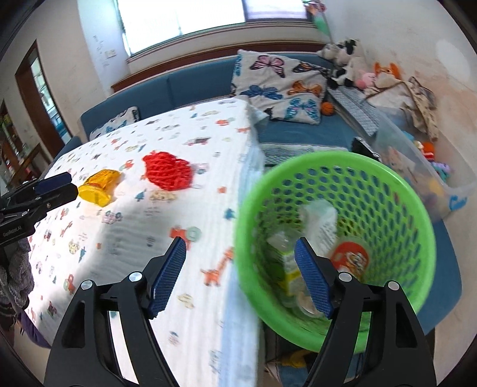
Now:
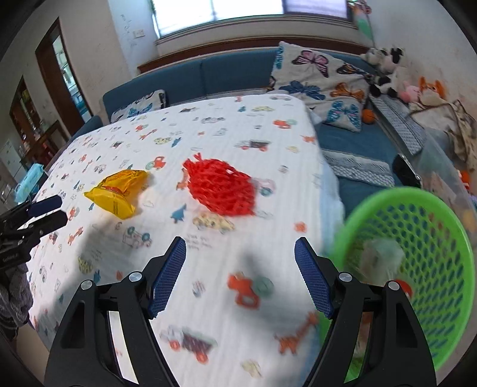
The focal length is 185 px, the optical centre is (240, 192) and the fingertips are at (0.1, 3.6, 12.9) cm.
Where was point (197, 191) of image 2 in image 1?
[149, 174]
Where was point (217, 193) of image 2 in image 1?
[162, 172]
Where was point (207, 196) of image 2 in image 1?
[155, 175]
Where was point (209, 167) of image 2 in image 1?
[156, 156]
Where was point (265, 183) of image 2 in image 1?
[201, 165]
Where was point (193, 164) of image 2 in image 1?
[147, 157]
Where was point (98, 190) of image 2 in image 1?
[83, 187]
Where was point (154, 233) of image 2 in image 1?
[124, 211]
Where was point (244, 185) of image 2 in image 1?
[183, 167]
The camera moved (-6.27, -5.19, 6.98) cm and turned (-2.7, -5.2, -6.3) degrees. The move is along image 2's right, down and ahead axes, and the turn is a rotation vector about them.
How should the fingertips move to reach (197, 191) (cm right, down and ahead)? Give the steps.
Same point in image 1: (149, 174)
Lens distortion: too large to triangulate
Depth ≈ 19.4 cm
Right of the camera = (x − centre x) × depth / focal length = (197 − 240) × 19.4 / 185 = -4.5 cm
Down from the camera = (y − centre y) × depth / focal length = (191 − 192) × 19.4 / 185 = -0.1 cm
Offset = (right, down, depth) − fingertips = (-4.5, -0.1, 19.4) − (0.1, 3.6, 12.9) = (-4.6, -3.7, 6.5) cm
Is that point where the fingertips would close? no
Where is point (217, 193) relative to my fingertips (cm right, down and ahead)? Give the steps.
Same point in image 1: (162, 172)
Lens distortion: too large to triangulate
Depth ≈ 18.8 cm
Right of the camera = (x − centre x) × depth / focal length = (217 − 240) × 18.8 / 185 = -2.3 cm
Down from the camera = (y − centre y) × depth / focal length = (193 − 192) × 18.8 / 185 = 0.1 cm
Offset = (right, down, depth) − fingertips = (-2.3, 0.1, 18.8) − (0.1, 3.6, 12.9) = (-2.4, -3.5, 5.9) cm
Is that point where the fingertips would close? no
